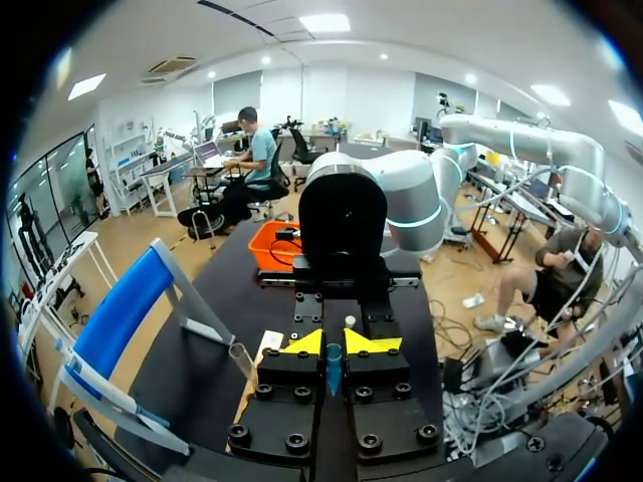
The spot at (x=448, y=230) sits 85.7 in from the camera.
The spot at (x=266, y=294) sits 21.4 in from the camera.
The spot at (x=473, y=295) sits 60.8 in from the camera.
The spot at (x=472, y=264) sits 74.1 in from the camera.
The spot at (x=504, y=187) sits 75.1 in from the camera.
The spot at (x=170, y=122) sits 123.7 in from the camera.
